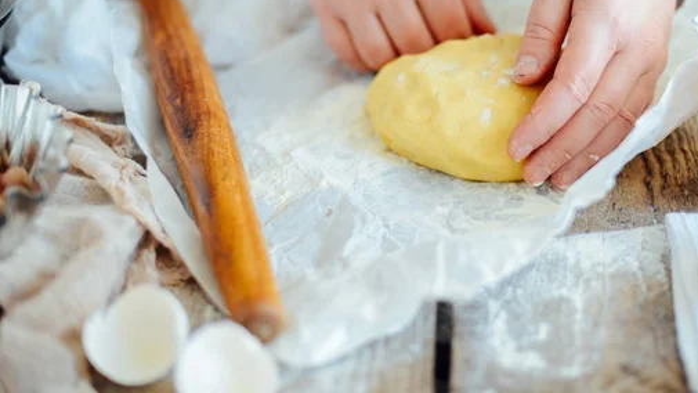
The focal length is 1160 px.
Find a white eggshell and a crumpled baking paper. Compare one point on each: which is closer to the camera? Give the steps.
White eggshell: at (137, 336), depth ≈ 56.6 cm
Crumpled baking paper: at (383, 198), depth ≈ 68.1 cm
Comparison: 56.6 < 68.1
Closer: white eggshell
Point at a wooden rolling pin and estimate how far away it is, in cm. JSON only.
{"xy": [205, 150], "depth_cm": 67.1}
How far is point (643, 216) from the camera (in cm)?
65.7
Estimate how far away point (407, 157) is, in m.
0.717
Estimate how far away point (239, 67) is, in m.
0.836
